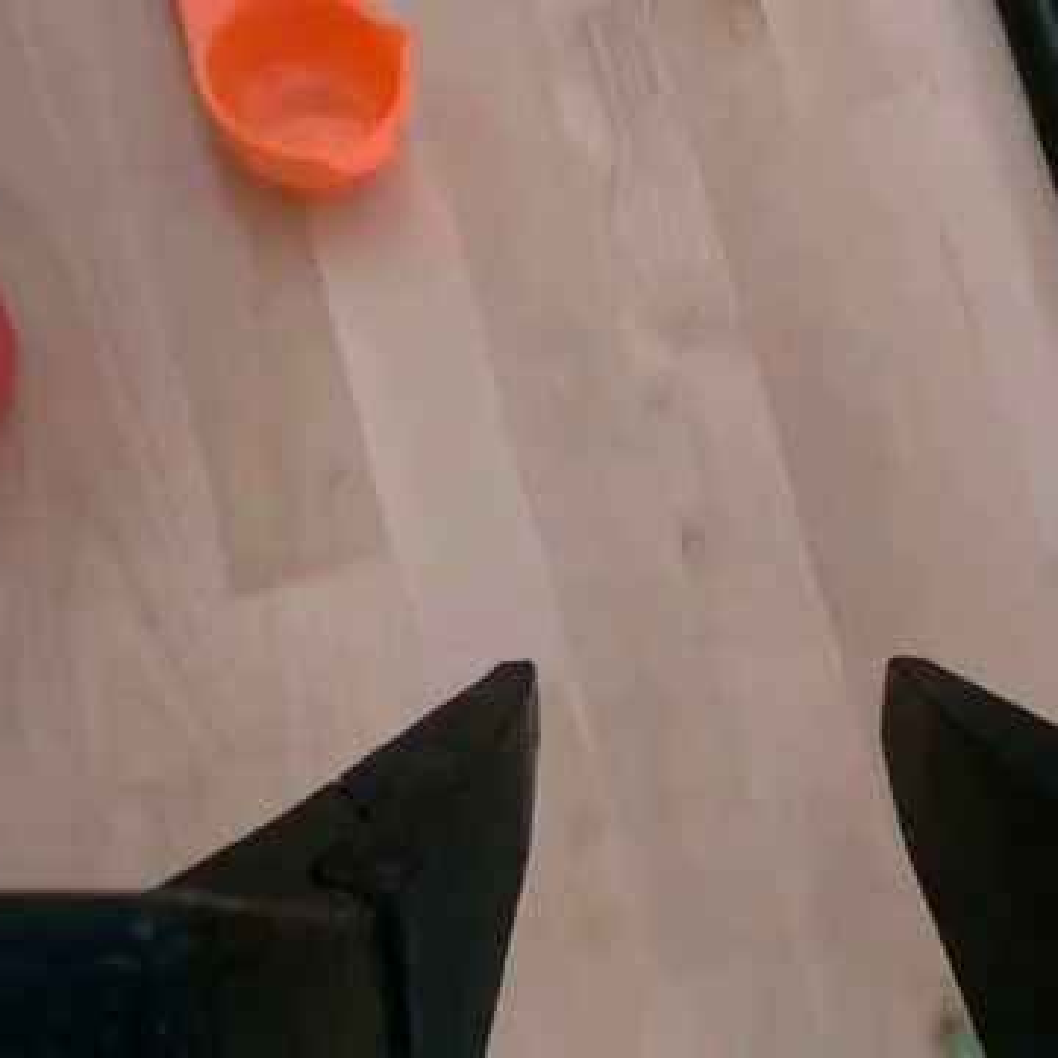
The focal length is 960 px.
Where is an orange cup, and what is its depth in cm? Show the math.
Location: (301, 60)
Edges: (204, 96), (404, 96)
Size in the image = 404 - 204 = 200 px
True size: about 5.8 cm
Depth = focal length * true size / size in the image = 960 * 5.8 / 200 = 27.8 cm
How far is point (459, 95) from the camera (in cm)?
32.8
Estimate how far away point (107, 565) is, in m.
0.274
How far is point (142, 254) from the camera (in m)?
0.290
